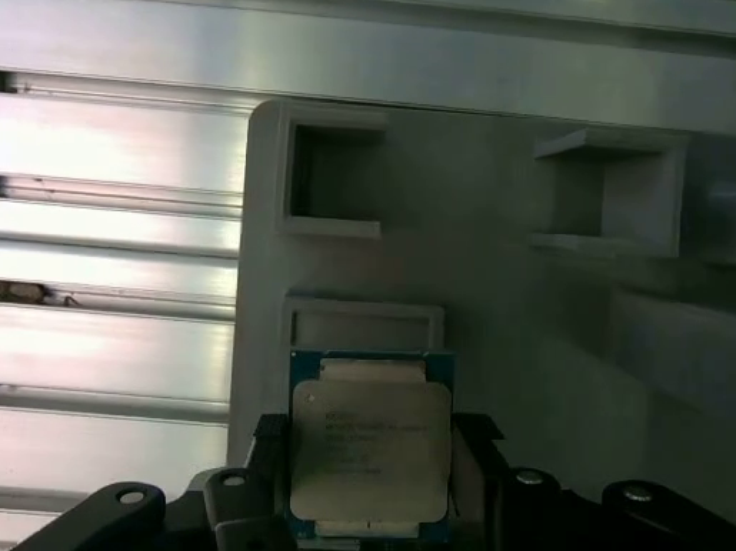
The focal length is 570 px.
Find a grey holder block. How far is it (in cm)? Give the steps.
Location: (618, 179)
Edges: (554, 188), (680, 198)
Span in pixels = sqrt((680 - 554)^2 + (198 - 188)^2) = 126 px
True span ≈ 4.5 cm
Distance from the camera = focal length * true span / span in pixels = 570 * 4.5 / 126 = 20.4 cm
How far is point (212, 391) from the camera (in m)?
0.216
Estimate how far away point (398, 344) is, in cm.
20.2
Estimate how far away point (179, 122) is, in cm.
21.4
